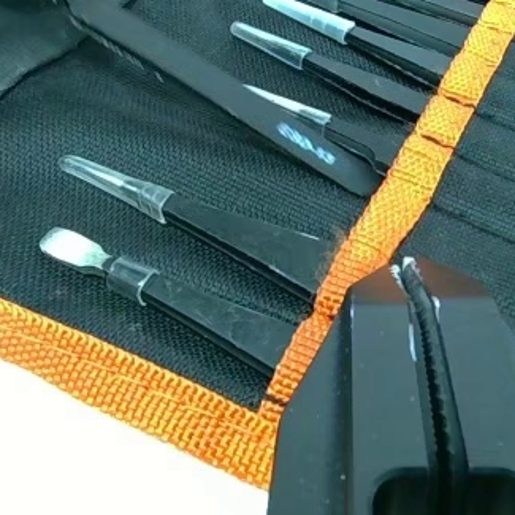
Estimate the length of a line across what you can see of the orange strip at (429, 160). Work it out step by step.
True span ≈ 1.0 cm
Endpoints: (403, 146), (445, 169)
Apparent span = √((445 − 403)² + (169 − 146)²) = 48 px
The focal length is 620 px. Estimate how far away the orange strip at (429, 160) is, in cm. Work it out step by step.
Distance = focal length × true span ÷ apparent span = 620 × 1.0 ÷ 48 = 12.9 cm
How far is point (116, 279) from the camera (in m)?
0.110
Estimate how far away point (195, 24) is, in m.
0.151
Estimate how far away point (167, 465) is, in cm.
9.4
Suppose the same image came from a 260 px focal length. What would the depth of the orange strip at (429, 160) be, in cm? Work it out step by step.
Distance = focal length × true span ÷ apparent span = 260 × 1.0 ÷ 48 = 5.4 cm
